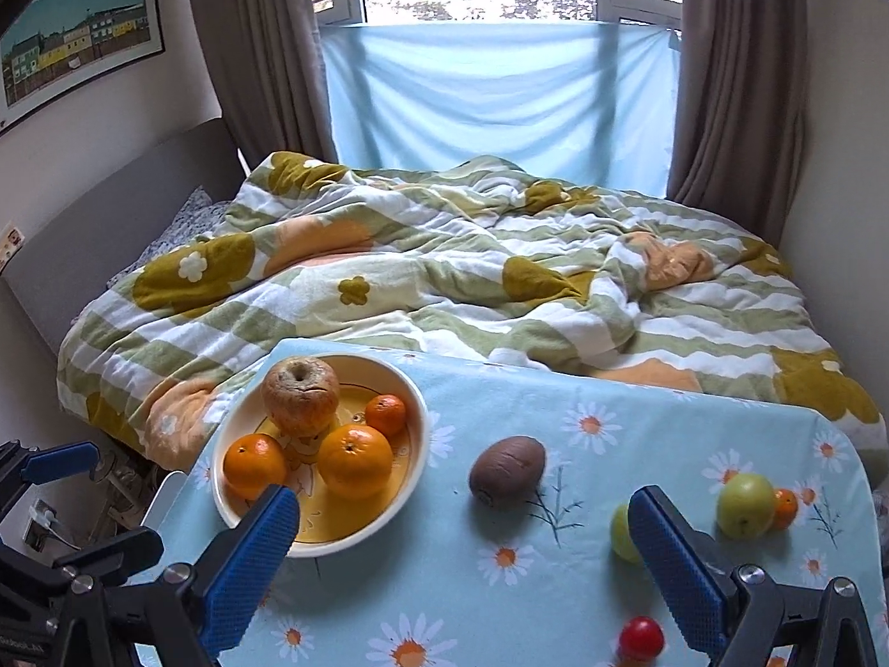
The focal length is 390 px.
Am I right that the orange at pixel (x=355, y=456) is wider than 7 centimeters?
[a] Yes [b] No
[b] No
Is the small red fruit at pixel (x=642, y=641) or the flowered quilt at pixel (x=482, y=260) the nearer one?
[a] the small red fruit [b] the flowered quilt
[a] the small red fruit
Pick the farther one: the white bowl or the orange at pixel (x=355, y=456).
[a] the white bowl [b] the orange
[a] the white bowl
